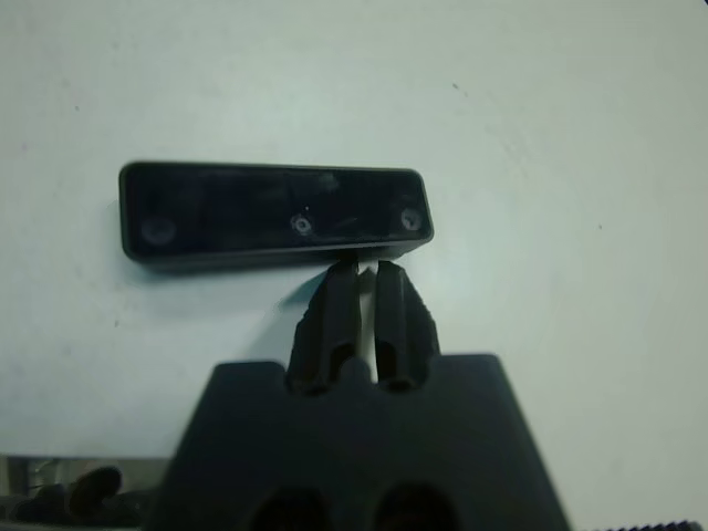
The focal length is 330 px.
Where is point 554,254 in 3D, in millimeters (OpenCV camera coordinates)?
(87, -13, 150)

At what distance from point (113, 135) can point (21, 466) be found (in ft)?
0.306

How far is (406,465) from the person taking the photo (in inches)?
1.81

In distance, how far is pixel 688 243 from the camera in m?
0.188

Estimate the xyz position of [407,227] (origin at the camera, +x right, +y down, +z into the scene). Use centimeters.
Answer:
(1.4, -1.8, 10.5)

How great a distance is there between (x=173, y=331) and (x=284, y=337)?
3.1 centimetres

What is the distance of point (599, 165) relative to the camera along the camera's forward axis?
0.570 feet

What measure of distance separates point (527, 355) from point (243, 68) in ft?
0.506

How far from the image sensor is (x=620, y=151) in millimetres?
183

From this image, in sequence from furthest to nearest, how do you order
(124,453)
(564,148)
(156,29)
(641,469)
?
1. (564,148)
2. (641,469)
3. (156,29)
4. (124,453)

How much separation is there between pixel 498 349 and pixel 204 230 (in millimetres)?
112

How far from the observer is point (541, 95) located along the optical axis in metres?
0.169

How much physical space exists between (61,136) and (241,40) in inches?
2.71

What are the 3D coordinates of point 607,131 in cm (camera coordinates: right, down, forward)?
(13.6, -8.6, 18.3)

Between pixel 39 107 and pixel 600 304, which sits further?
pixel 600 304

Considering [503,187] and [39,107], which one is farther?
[503,187]

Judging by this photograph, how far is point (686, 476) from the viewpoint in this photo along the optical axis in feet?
0.492

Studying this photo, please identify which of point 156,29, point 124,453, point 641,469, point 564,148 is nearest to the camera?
point 124,453

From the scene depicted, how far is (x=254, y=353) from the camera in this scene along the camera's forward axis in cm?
10.0

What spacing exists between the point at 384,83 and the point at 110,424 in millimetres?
152

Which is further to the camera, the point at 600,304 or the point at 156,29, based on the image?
the point at 600,304

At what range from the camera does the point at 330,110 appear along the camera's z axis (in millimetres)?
127

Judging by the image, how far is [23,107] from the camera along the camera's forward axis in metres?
0.092
